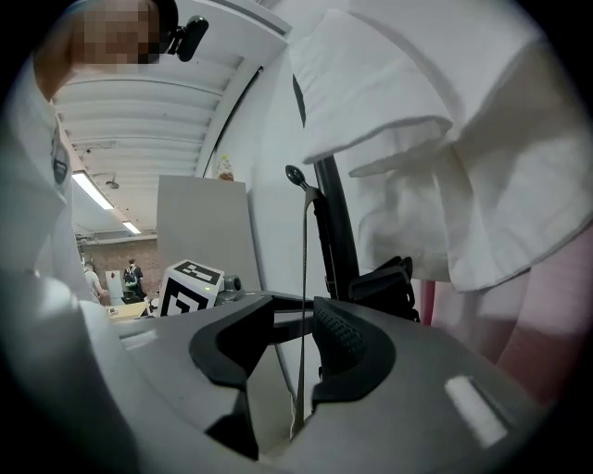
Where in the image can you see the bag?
(384, 282)

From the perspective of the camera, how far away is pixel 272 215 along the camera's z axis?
23.35 inches

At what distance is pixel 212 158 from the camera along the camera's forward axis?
1.400 meters

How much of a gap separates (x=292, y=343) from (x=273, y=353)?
15.5 cm

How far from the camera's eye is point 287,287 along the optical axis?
0.544 metres

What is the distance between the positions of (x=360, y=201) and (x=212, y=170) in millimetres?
1679

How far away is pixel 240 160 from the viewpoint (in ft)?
2.743

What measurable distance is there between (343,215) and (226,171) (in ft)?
2.311

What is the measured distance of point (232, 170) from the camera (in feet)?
2.175

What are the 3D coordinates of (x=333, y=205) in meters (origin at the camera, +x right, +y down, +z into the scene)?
(0.038, -0.028, 0.140)

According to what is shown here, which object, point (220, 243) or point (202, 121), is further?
point (202, 121)

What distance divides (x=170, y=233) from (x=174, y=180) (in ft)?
0.723

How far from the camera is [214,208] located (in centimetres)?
55.3

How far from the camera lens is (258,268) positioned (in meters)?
0.702

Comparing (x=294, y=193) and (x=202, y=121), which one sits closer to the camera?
(x=294, y=193)

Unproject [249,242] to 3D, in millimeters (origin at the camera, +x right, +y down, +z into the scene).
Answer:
(-219, 47, 638)

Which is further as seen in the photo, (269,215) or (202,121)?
(202,121)

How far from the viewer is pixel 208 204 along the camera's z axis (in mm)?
538
